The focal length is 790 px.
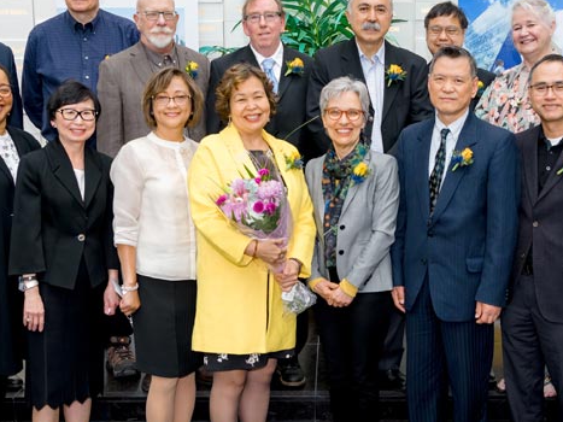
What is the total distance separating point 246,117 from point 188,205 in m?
0.43

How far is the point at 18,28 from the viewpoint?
248 inches

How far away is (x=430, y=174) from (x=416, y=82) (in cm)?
94

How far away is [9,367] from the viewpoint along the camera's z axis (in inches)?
138

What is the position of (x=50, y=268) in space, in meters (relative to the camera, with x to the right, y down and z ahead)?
(-0.95, 0.24, 3.36)

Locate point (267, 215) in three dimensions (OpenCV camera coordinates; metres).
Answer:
(-0.05, 0.02, 3.03)

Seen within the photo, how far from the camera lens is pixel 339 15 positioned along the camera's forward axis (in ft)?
18.8

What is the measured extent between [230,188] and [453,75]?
1.00 m

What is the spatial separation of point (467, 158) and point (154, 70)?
1.77m

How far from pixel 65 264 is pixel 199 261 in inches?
22.6

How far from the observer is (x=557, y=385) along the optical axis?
322 cm

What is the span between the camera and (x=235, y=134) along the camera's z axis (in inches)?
129

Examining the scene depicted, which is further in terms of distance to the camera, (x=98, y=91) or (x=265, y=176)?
(x=98, y=91)

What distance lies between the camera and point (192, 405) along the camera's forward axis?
3.47 meters

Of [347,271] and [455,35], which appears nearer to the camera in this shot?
[347,271]

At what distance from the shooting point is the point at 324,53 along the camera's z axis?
4.11 m

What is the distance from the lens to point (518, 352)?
327 cm

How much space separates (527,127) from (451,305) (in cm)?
99

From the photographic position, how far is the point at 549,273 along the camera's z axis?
310cm

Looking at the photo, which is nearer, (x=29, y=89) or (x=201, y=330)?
(x=201, y=330)

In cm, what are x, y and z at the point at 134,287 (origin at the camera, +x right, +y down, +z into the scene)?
(-61, 32, 334)
